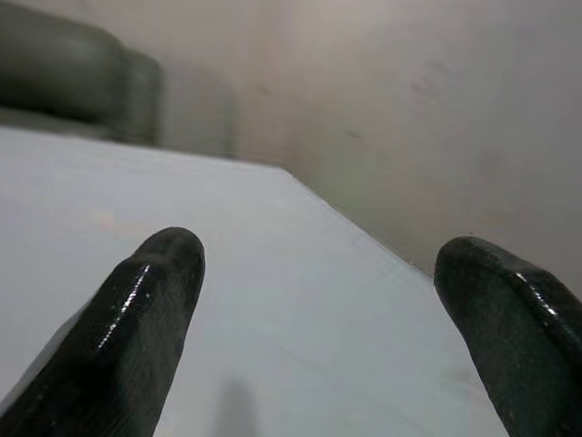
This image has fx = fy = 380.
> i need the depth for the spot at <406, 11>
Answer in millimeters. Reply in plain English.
Close to 874 mm.
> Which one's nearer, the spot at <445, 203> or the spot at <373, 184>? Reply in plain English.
the spot at <445, 203>
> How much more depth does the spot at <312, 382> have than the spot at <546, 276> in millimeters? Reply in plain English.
About 177 mm.
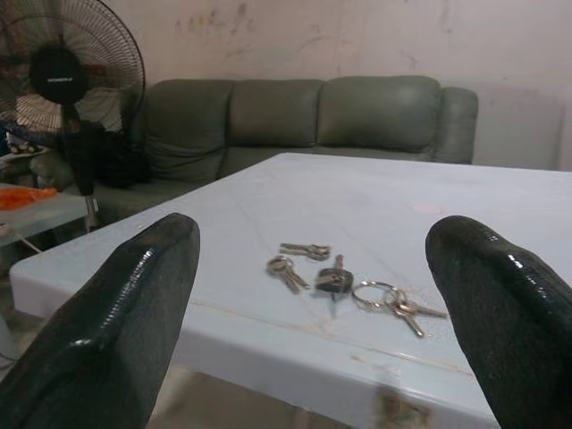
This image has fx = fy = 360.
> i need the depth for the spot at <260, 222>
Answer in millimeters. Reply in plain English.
Close to 484 mm.
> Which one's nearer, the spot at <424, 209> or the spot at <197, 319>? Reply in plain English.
the spot at <197, 319>
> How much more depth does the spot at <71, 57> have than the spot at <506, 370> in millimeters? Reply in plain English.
About 818 mm.
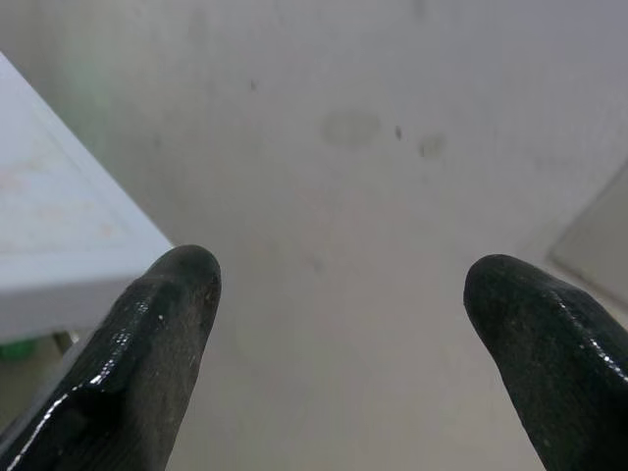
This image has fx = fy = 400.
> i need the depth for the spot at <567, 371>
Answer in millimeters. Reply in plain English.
Close to 66 mm.
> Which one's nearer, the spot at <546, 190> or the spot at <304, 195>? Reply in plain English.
the spot at <546, 190>
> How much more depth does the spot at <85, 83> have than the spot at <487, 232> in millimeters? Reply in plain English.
About 521 mm.
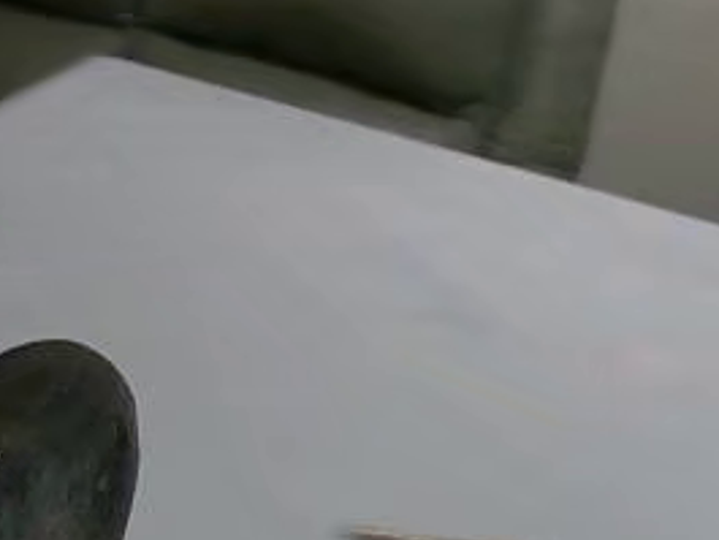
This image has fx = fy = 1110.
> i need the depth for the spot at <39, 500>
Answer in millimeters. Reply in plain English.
Close to 79 mm.
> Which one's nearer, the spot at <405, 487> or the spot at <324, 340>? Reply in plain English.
the spot at <405, 487>
